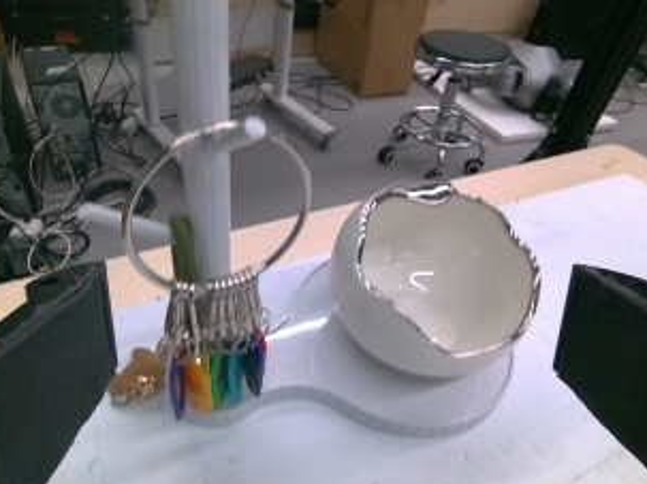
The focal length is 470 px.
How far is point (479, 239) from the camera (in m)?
0.334
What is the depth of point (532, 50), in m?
2.072
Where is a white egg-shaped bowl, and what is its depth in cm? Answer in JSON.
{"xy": [434, 271], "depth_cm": 35.2}
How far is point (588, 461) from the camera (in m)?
0.299
